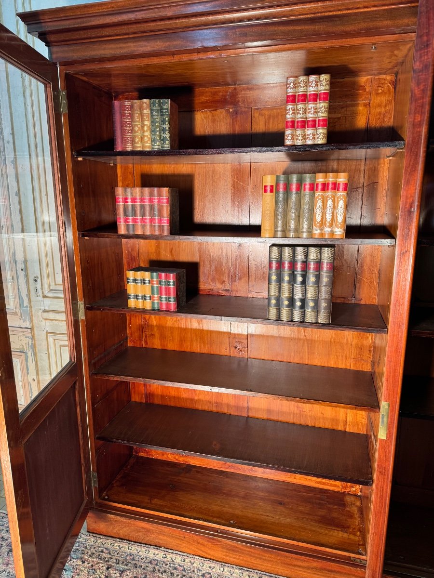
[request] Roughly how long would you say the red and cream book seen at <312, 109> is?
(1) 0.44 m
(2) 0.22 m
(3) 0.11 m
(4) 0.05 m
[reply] 2
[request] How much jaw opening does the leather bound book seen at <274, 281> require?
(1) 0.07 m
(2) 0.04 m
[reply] 2
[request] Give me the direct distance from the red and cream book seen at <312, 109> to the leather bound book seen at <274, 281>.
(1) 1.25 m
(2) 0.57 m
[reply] 2
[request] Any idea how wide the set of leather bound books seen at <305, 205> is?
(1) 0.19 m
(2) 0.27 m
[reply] 2
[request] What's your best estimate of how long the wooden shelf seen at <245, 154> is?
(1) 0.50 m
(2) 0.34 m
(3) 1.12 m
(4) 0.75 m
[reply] 3
